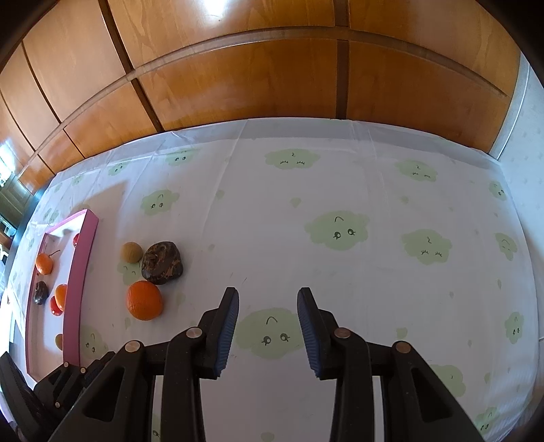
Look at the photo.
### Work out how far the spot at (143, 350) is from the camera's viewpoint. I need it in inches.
2.5 inches

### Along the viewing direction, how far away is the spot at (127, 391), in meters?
0.040 meters

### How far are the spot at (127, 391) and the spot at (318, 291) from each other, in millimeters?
163 millimeters

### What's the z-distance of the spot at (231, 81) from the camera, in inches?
11.1 inches

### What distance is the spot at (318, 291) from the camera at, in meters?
0.177 meters

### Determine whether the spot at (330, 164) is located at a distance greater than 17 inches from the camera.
nope

